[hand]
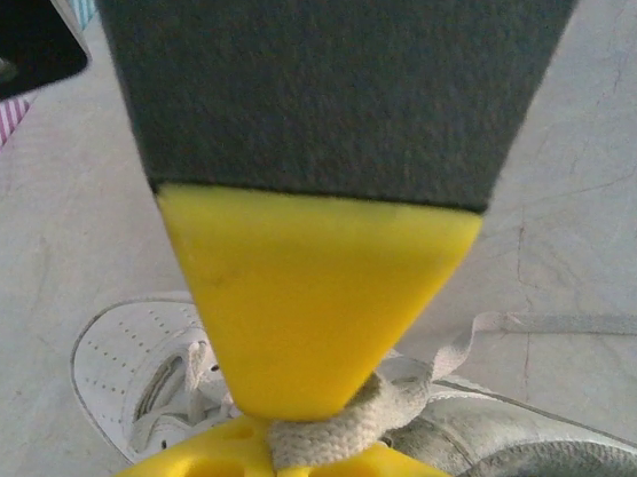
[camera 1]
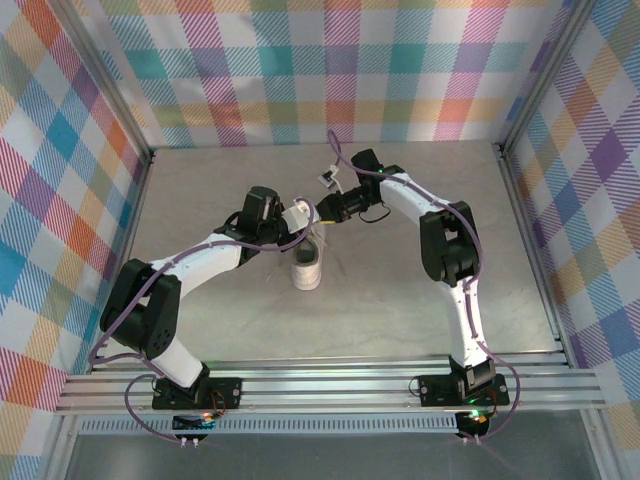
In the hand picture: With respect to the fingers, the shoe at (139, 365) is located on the left.
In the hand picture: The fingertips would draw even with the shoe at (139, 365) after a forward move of 0.079 metres.
